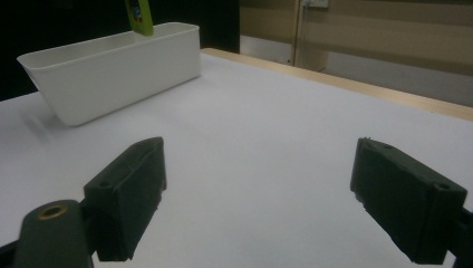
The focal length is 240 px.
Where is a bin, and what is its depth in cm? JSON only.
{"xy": [112, 69], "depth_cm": 36.3}
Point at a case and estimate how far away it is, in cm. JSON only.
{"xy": [138, 16], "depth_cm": 39.1}
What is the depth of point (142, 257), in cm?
19.7
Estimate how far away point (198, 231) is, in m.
0.215
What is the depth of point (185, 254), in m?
0.198
